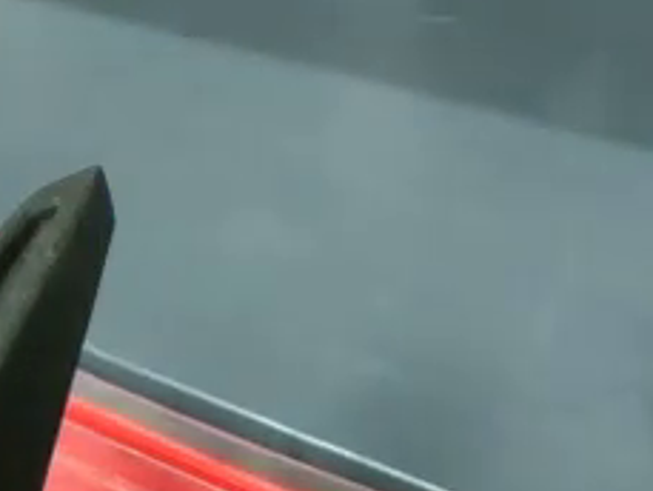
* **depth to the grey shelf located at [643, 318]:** 23 centimetres
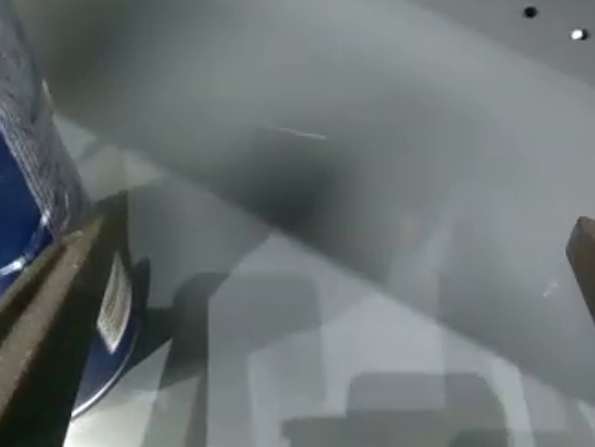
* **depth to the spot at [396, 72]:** 29 centimetres
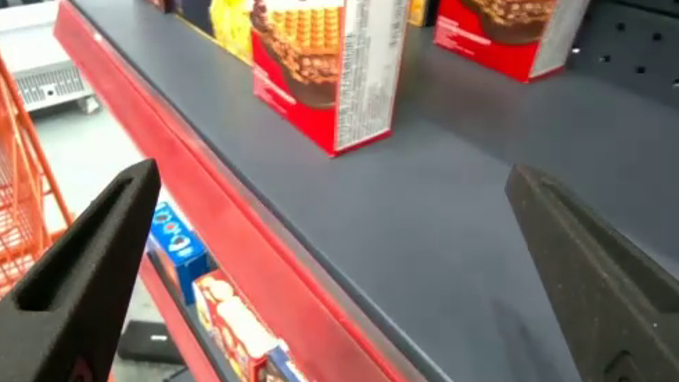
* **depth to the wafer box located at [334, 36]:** 24 centimetres
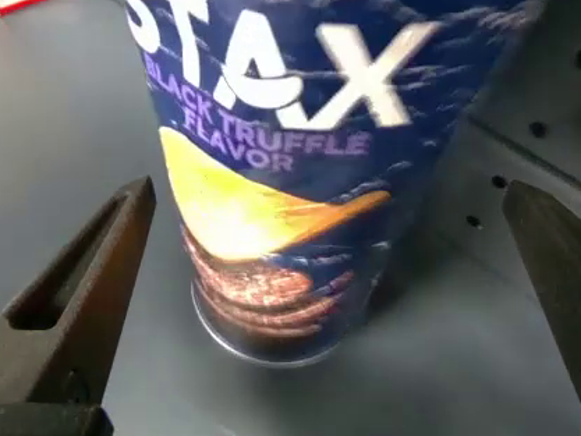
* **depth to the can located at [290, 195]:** 8 centimetres
